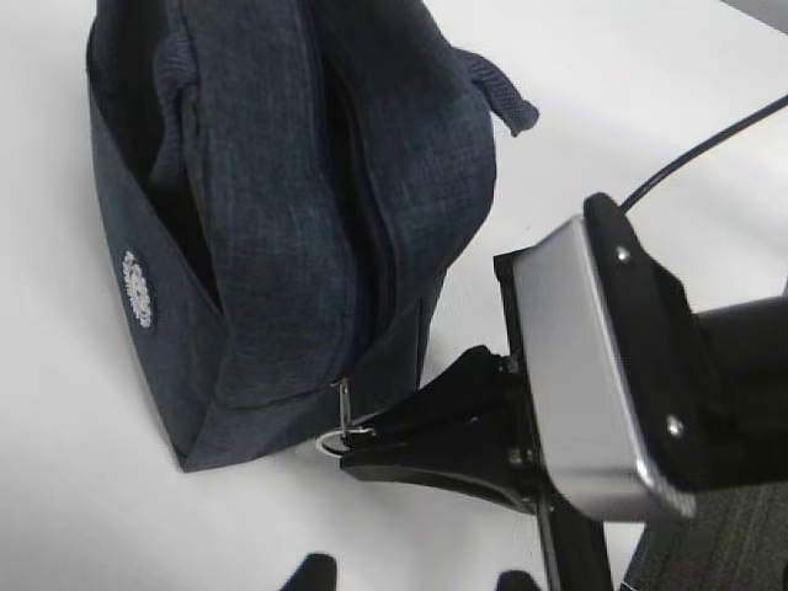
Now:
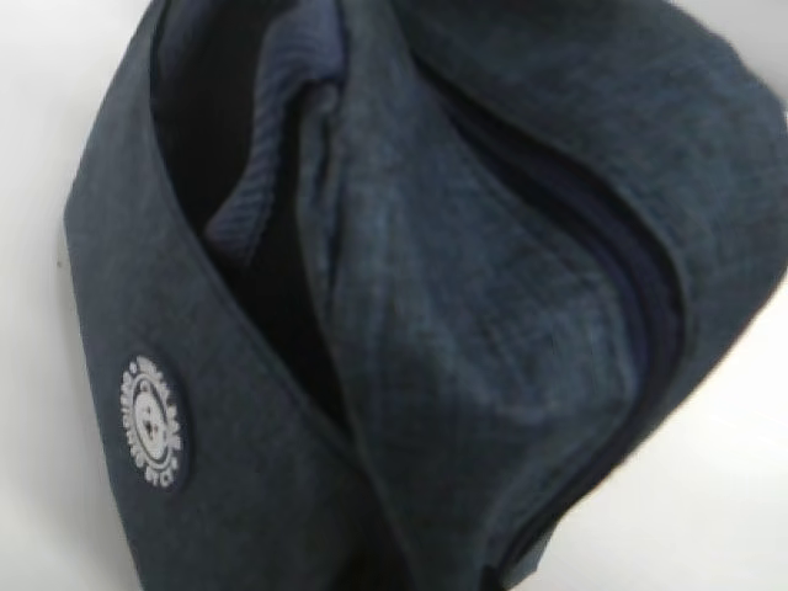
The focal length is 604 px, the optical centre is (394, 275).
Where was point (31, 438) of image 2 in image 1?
[104, 298]
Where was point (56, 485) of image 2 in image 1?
[120, 327]
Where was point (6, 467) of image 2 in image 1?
[90, 315]
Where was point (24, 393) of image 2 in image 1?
[99, 270]
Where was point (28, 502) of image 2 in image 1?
[104, 336]
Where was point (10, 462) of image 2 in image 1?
[92, 312]
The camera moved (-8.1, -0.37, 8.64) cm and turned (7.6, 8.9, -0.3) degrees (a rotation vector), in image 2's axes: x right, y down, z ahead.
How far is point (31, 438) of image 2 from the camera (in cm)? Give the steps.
Match in image 1: (104, 298)
Lens distortion: small
With the camera's turn undone = (104, 298) rotated by (-7.6, -8.9, 0.3) degrees = (-28, 383)
Parallax in x = -28 - 31 = -59 px
Pixels from centre = -28 - 394 = -422 px
Depth = (focal length * move right - pixels from centre * move ahead) / parallax = (604 * (-8.1) - (-422) * 8.64) / (-59) = (-4892.4 - (-3646.08)) / (-59) = -1246.32 / (-59) = 21.1 cm
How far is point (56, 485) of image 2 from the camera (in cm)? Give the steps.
Match in image 1: (120, 327)
Lens distortion: small
With the camera's turn undone = (120, 327) rotated by (-7.6, -8.9, 0.3) degrees = (-11, 416)
Parallax in y = 416 - 485 = -69 px
Pixels from centre = 416 - 275 = 141 px
Depth = (focal length * move down - pixels from centre * move ahead) / parallax = (604 * (-0.37) - 141 * 8.64) / (-69) = (-223.48 - 1218.24) / (-69) = -1441.72 / (-69) = 20.9 cm
